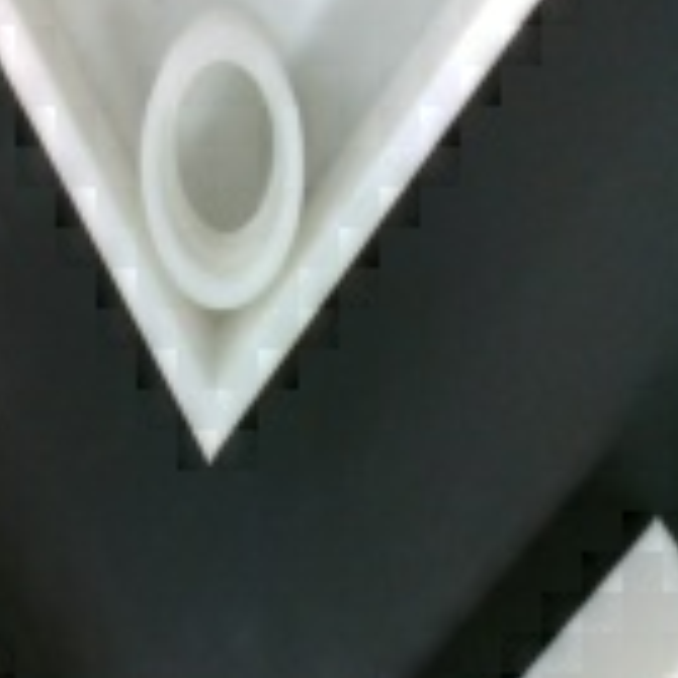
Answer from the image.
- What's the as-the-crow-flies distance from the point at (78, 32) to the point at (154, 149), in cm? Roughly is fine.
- 3 centimetres
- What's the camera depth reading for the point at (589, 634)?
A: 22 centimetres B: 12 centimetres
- A
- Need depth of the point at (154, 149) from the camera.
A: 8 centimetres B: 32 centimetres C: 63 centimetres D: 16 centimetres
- D
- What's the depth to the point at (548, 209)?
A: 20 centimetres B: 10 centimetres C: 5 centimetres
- A
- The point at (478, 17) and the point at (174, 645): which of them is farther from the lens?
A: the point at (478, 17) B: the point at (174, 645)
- B
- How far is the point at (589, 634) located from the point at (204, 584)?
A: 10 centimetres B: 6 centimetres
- A
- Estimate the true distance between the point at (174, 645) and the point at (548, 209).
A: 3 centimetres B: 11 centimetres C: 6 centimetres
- B
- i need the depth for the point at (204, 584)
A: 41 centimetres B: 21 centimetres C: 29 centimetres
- B
